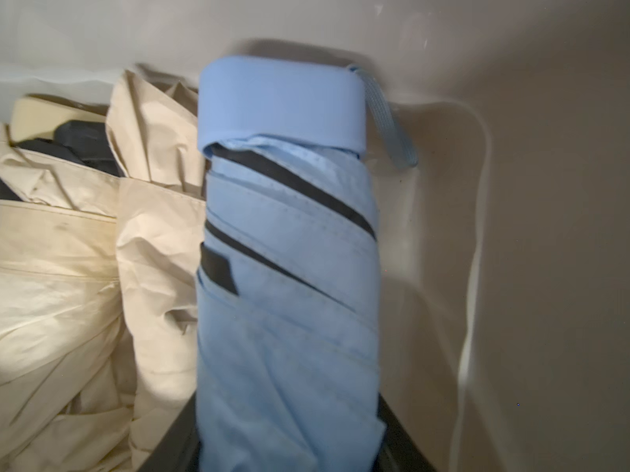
A string stretched from pixel 228,21 to pixel 108,386 would measure 15.1 centimetres.
The estimated depth of pixel 503,428 from the camera is 10.8 centimetres.
Of pixel 14,28 and pixel 108,386, the camera is farther from pixel 108,386.
Checking pixel 228,21 against pixel 143,113, the one with less depth is pixel 228,21.
Checking pixel 58,160 against pixel 78,32, the one with less depth is pixel 78,32.
